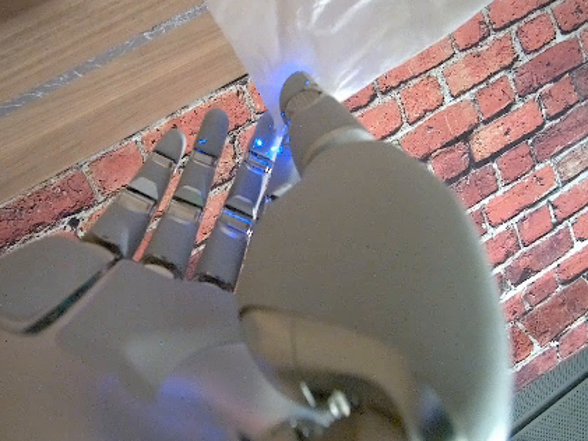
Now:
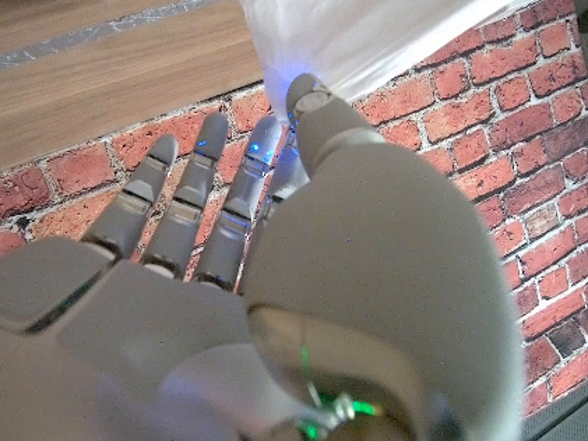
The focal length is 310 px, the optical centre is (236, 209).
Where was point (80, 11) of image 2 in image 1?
[120, 29]
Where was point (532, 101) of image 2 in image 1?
[558, 38]
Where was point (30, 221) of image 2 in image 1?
[80, 220]
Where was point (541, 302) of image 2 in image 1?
[576, 244]
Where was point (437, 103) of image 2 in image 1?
[457, 55]
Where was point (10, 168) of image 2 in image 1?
[56, 175]
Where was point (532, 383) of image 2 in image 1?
[570, 324]
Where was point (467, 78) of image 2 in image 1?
[486, 25]
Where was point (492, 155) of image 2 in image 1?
[518, 101]
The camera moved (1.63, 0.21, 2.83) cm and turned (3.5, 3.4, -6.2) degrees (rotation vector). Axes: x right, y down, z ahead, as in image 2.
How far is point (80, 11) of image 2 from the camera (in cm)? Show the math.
Match in image 1: (120, 29)
Lens distortion: small, but non-square pixels can throw off triangulation
Depth ≈ 20.7 cm
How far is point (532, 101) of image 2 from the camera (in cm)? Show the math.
Match in image 1: (558, 38)
Lens distortion: small, but non-square pixels can throw off triangulation
Depth ≈ 67.6 cm
